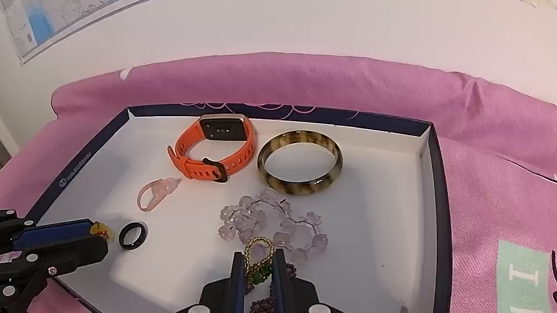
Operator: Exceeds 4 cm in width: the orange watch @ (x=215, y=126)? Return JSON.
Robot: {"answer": true}
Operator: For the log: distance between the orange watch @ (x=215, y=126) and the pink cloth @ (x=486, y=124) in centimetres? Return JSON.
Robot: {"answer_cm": 25.9}
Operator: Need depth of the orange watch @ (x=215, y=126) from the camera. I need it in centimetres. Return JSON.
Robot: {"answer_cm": 22.8}
